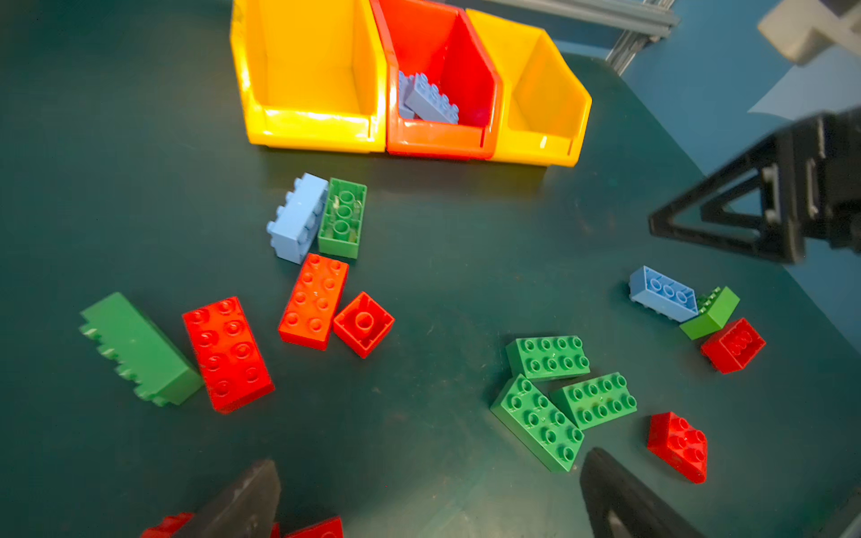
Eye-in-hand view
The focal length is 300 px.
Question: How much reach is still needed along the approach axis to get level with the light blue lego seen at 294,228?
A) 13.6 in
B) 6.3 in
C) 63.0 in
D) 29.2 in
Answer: B)

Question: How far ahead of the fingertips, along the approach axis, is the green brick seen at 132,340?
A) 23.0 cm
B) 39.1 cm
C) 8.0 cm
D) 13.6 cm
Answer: C)

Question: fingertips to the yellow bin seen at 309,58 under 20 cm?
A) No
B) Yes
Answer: A)

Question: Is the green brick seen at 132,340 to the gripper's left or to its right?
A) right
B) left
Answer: B)

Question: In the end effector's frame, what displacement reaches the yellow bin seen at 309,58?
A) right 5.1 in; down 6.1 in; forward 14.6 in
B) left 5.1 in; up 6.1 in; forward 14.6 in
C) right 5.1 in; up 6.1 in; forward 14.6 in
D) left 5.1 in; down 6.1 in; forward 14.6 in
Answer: B)

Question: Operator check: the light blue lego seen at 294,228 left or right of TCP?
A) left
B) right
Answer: A)

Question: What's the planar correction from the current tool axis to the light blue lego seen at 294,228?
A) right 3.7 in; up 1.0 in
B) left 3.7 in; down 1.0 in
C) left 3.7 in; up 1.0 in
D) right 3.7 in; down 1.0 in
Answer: C)

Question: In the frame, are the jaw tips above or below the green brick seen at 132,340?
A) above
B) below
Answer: B)

